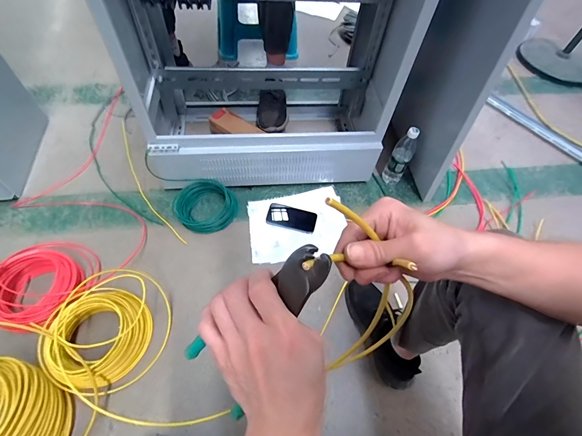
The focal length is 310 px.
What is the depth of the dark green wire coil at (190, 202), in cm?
98.0
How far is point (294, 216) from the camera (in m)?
1.002
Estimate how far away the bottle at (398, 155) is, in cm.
104.6
